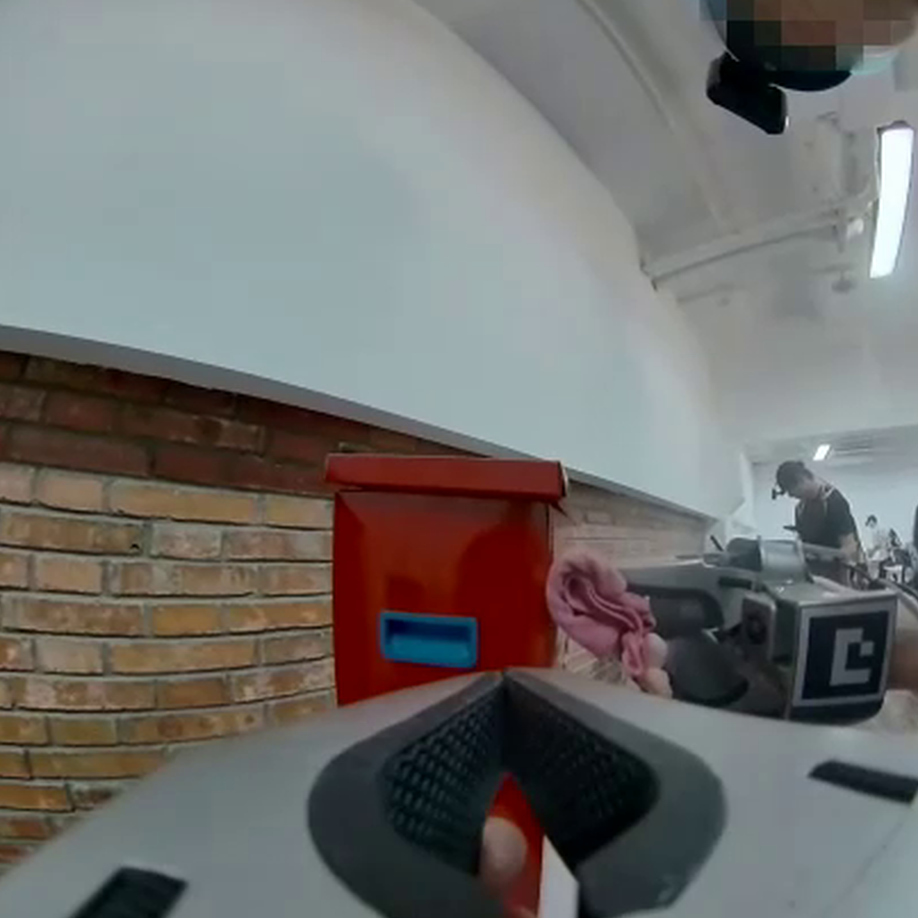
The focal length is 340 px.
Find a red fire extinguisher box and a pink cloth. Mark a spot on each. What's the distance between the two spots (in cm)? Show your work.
Red fire extinguisher box: pixel (440, 554), depth ≈ 24.7 cm
Pink cloth: pixel (586, 593), depth ≈ 21.3 cm
Offset in the image plane ≈ 10.1 cm
Depth offset = 24.7 − 21.3 = 3.4 cm
Distance = √(offset in the image plane² + depth offset²) = √(10.1² + 3.4²) = 10.7 cm
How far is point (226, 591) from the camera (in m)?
0.455
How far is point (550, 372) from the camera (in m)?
0.893
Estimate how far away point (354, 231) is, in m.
0.485
